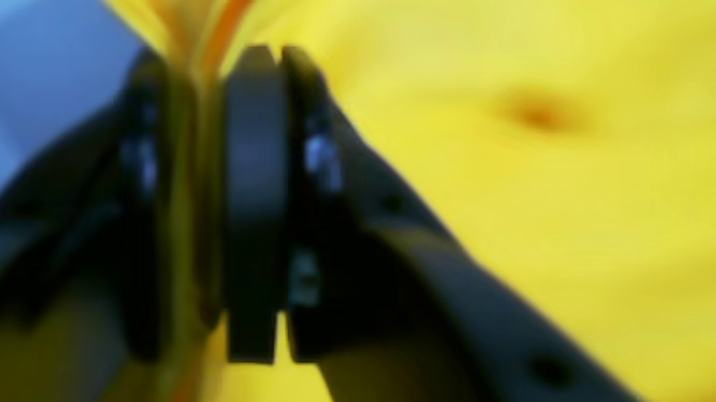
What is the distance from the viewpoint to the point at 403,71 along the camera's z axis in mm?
171

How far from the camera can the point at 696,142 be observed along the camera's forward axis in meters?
0.186

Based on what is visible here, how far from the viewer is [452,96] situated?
0.575 feet

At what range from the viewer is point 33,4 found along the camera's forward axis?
7.53 inches

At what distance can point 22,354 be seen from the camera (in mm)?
68

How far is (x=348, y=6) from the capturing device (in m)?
0.167

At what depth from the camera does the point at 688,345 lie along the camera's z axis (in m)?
0.188

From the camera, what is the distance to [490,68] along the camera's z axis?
0.176 metres

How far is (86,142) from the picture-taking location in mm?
93
